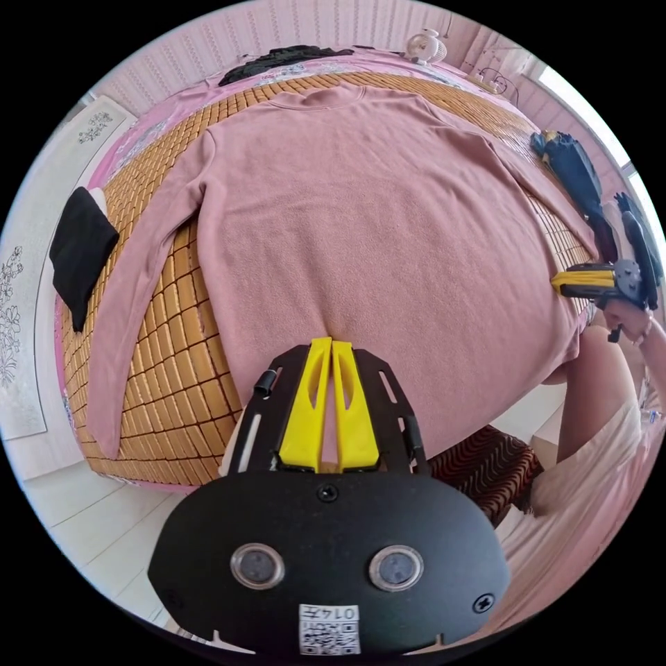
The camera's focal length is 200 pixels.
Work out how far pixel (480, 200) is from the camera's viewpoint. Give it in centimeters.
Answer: Estimated at 22.9 cm.
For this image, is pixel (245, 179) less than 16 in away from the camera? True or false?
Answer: true
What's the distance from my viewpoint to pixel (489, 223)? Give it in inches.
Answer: It's about 8.9 in away.
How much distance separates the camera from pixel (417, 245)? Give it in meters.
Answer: Roughly 0.226 m from the viewpoint.
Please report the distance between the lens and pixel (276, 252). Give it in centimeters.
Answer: Estimated at 22.7 cm.
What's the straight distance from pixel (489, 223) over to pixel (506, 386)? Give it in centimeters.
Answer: It's about 26.2 cm.
